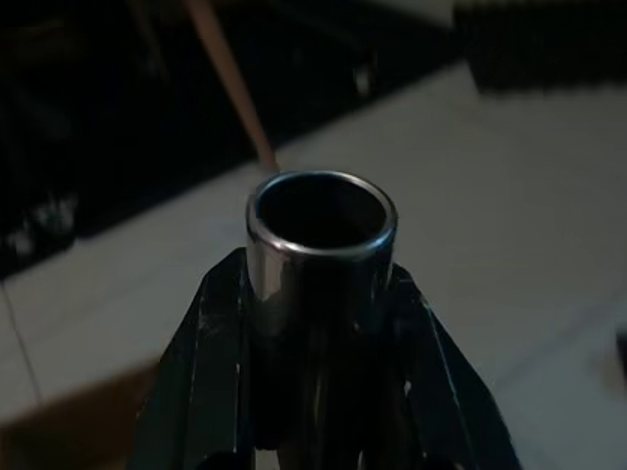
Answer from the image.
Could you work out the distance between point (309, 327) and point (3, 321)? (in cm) 103.0
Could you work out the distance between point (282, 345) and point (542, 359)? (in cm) 81.4
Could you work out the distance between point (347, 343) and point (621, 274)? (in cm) 93.3
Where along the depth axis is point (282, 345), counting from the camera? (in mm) 74
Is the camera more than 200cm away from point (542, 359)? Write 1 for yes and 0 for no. 0
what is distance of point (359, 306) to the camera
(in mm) 71
